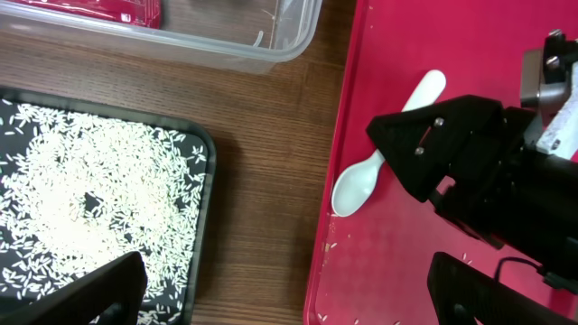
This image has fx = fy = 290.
- Which way must you shift to be aligned with the black tray at column 14, row 95: left or right?
= left
- Relative to the hand, does the spoon fall on the left or right?
= right
- What is the depth gap between the gripper fingertips and the black tray at column 14, row 95, along the approach direction only in cm? A rough figure will do. Digits only.
= 14
- Looking at the image, how far left or right of the fingertips is the red tray at column 468, row 37 in cm? A rough figure will do. Digits only. Use signs: + is right.
= 17
- in gripper frame, up/down to the red tray at column 468, row 37 in cm? A rough figure will do. Digits only. Use signs: + is down.
= -6
